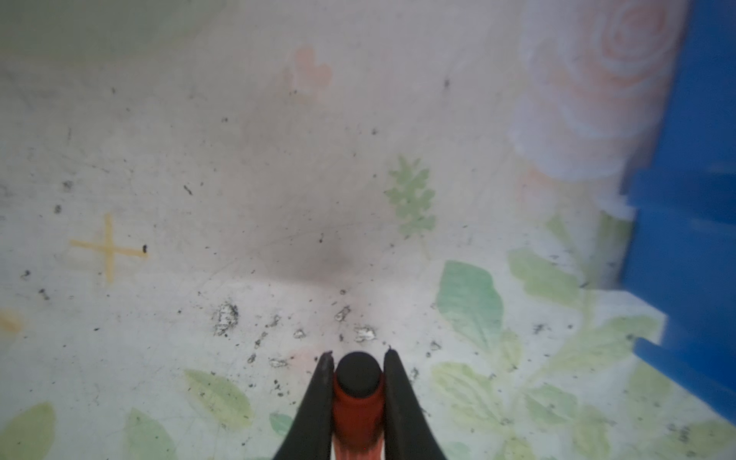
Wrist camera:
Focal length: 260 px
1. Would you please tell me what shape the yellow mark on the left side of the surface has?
The yellow mark is shaped like a cross or plus sign.
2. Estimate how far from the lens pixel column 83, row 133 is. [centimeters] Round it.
11 cm
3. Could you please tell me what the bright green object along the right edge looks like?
It's blue, not green, with straight edges.
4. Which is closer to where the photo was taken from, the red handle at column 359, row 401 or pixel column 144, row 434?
The red handle at column 359, row 401
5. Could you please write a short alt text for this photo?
A red object with a black end sits between dark gripper fingers above a worn, leaf-and-flower-patterned surface, with a blue object at the right.
